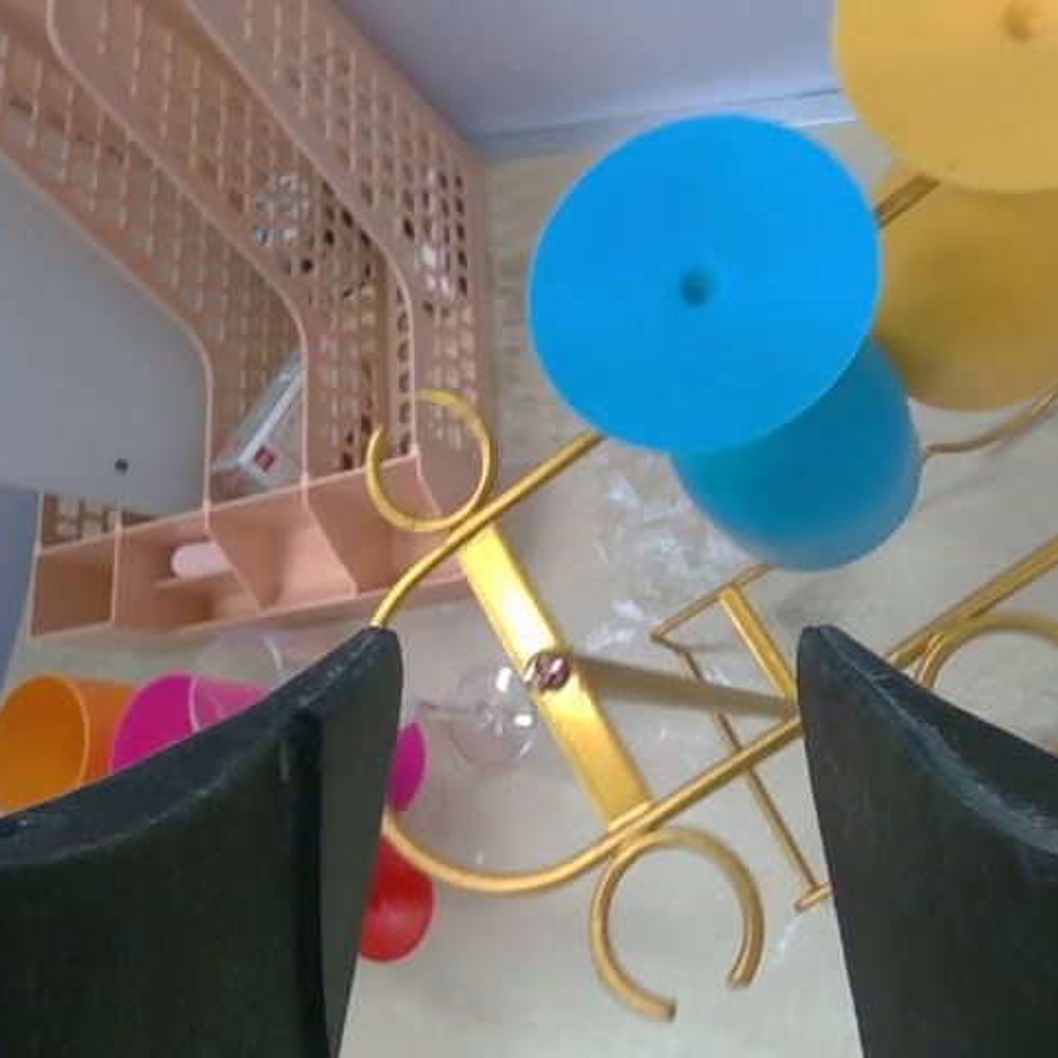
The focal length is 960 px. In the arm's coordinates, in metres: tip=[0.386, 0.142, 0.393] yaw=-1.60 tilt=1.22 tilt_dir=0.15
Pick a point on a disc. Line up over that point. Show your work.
Disc: pixel (1015, 93)
Where the gripper would land: (930, 769)
Gap right in the image ≈ 0.071 m
Gap up in the image ≈ 0.105 m
Image right, in the arm's axes = (cos(yaw), sin(yaw)) = (cos(-1.60), sin(-1.60)) = (-0.029, -1.000)
Image up, in the arm's axes = (-sin(yaw), cos(yaw)) = (1.000, -0.029)
Move = gap right × image right + gap up × image up = 0.071 × (-0.029, -1.000) + 0.105 × (1.000, -0.029) = (0.103, -0.074) m
Goal = tip + move = (0.386, 0.142) + (0.103, -0.074) = (0.489, 0.068) m
Distance to move = √(0.103² + (-0.074)²) = 0.127 m
Lined up before moving (within 0.02 m)? 0.127 ≥ 0.02, so no
